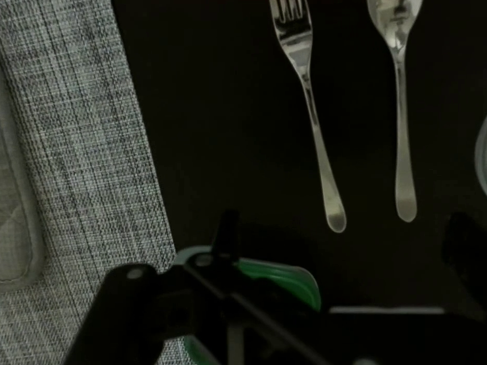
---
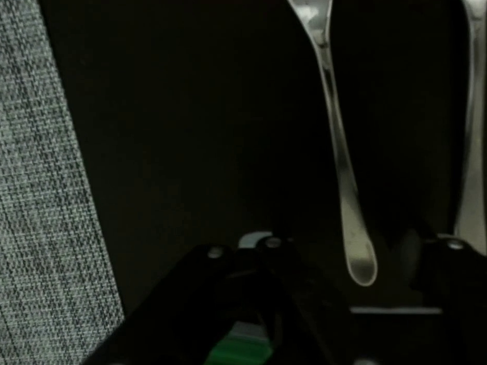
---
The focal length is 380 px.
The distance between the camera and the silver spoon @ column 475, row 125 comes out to fifteen centimetres.
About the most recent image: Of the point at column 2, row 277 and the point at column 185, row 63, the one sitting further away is the point at column 2, row 277.
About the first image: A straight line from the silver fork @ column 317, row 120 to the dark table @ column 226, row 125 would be six centimetres long.
